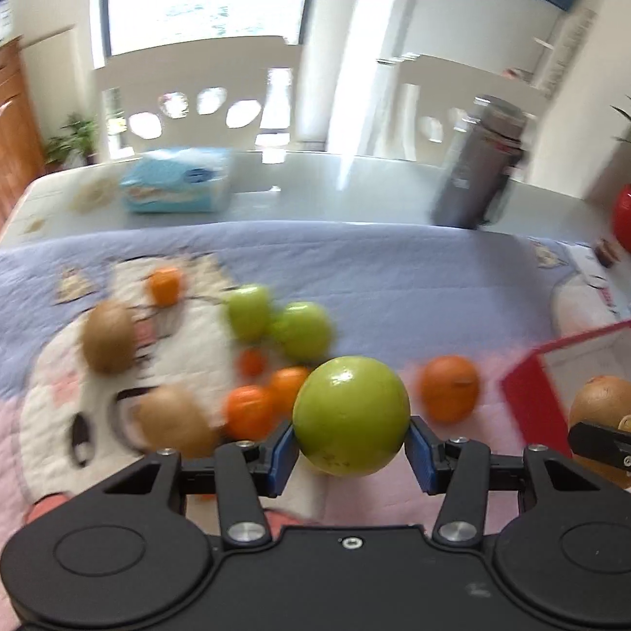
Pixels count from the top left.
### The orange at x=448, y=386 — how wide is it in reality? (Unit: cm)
5.0 cm

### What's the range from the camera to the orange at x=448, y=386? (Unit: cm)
27.3 cm

